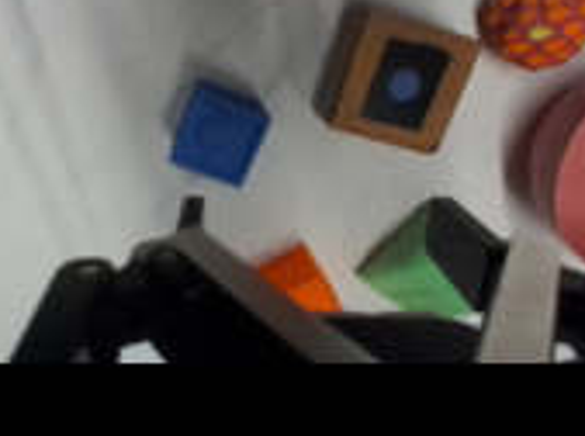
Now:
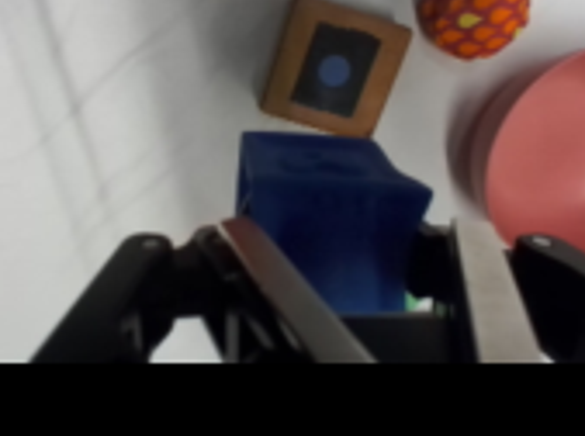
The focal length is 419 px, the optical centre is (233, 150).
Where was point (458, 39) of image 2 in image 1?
[527, 52]
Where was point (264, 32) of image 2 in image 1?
[324, 44]
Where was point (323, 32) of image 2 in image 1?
[394, 47]
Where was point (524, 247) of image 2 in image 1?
on the gripper
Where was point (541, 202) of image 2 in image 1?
out of view
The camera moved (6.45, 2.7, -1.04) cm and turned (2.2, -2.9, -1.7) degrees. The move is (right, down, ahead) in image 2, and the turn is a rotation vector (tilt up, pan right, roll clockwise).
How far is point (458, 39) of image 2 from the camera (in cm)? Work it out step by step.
Match in image 1: (527, 52)
Lens distortion: small
Corrected for the turn = (527, 52) rotated by (-2.2, 2.9, 1.7) degrees = (560, 75)
Disparity in x = 560 - 458 = 102 px
Pixels from centre = 560 - 233 = 327 px
Depth = (focal length * move right - pixels from centre * move ahead) / disparity = (419 * 6.45 - 327 * (-1.04)) / 102 = (2702.55 - (-340.08)) / 102 = 3042.63 / 102 = 29.8 cm
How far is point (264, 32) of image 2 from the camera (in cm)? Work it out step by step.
Match in image 1: (324, 44)
Lens distortion: small
Corrected for the turn = (324, 44) rotated by (-2.2, 2.9, 1.7) degrees = (348, 63)
Disparity in x = 348 - 264 = 84 px
Pixels from centre = 348 - 233 = 115 px
Depth = (focal length * move right - pixels from centre * move ahead) / disparity = (419 * 6.45 - 115 * (-1.04)) / 84 = (2702.55 - (-119.6)) / 84 = 2822.15 / 84 = 33.6 cm
